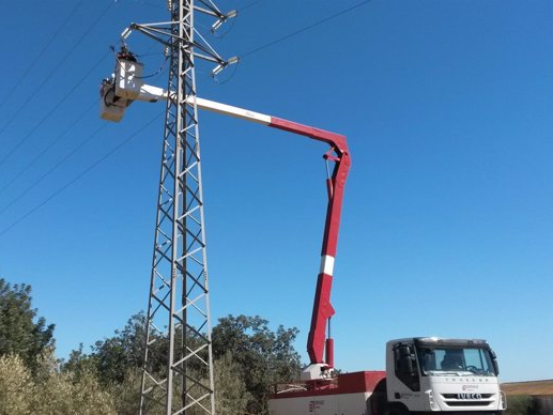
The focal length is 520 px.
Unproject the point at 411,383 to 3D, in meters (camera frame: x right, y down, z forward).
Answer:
(3.50, 4.57, 13.58)

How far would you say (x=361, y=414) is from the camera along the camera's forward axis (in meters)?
14.8

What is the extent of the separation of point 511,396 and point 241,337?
1828 centimetres

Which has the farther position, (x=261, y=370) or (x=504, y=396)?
(x=261, y=370)

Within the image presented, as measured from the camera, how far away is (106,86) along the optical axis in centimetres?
1705

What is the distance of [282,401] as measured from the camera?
18.5 meters

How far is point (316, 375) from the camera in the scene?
57.9 feet

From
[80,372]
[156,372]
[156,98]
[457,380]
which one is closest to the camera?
[457,380]

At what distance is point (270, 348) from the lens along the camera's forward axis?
38190 millimetres

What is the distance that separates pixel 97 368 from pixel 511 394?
3143cm

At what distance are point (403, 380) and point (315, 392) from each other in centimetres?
388

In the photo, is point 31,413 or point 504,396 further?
point 31,413

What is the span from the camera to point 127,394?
2669 cm

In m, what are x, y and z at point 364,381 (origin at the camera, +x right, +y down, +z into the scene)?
(2.50, 4.96, 14.90)

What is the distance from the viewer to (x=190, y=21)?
16.5 metres

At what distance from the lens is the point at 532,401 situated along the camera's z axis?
2991 centimetres

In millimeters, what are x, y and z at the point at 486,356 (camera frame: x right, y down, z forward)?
(5632, 4010, 14113)

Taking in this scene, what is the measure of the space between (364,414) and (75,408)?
1317 centimetres

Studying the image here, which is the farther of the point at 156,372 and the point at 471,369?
the point at 156,372

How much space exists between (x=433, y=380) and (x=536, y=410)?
20598 mm

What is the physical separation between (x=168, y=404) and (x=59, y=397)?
11307 mm

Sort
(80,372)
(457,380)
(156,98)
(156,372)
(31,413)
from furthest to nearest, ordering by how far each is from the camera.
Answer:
(156,372) > (80,372) > (31,413) > (156,98) > (457,380)

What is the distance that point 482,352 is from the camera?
46.4ft
